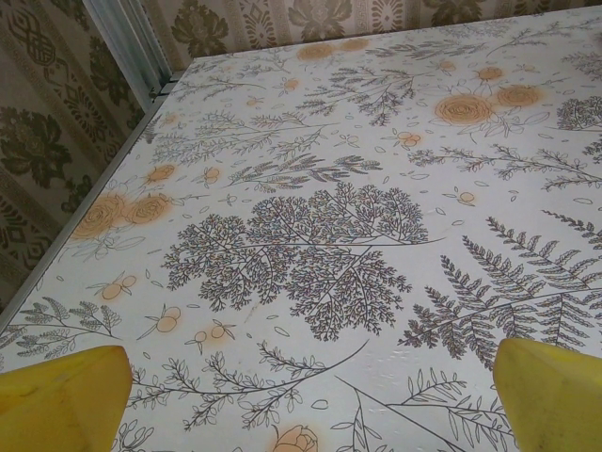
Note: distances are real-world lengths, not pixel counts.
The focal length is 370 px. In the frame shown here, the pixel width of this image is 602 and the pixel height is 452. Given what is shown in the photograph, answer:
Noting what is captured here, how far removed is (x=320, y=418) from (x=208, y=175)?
0.188 meters

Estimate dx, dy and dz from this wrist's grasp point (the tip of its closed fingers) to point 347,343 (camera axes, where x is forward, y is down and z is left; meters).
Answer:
(0.076, 0.020, -0.018)

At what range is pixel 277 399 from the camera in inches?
6.25

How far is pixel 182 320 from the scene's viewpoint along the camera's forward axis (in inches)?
7.65

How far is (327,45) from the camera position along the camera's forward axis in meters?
0.388

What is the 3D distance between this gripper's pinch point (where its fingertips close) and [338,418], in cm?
7.2

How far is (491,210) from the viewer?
0.205 metres

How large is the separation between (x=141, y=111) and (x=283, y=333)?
397 millimetres

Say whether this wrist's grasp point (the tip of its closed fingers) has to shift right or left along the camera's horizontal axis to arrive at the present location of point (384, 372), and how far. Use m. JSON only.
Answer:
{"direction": "right", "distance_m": 0.033}

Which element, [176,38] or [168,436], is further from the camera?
[176,38]

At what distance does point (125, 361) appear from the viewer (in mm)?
93

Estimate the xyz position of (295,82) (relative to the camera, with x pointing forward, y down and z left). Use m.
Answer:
(0.347, -0.137, 0.008)

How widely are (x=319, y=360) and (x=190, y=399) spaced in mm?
61

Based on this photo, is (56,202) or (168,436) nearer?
(168,436)

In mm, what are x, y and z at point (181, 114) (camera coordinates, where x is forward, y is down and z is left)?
(347, -107, 117)

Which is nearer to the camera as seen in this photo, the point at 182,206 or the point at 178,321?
the point at 178,321

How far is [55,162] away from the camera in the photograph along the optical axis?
339 mm

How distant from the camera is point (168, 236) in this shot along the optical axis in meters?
0.239

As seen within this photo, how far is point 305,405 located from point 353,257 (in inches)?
3.12

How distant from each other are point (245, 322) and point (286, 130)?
0.168 metres

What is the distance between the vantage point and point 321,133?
0.932ft

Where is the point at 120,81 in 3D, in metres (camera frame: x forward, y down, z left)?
(0.427, -0.171, 0.216)

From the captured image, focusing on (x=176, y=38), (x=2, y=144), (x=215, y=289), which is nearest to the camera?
(x=215, y=289)

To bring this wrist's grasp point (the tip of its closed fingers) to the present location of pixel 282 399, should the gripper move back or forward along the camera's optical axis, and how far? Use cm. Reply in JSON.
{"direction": "forward", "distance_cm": 6.5}

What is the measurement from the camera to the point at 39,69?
1.069 ft

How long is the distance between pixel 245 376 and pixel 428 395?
81 millimetres

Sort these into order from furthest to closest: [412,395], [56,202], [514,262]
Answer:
[56,202] → [514,262] → [412,395]
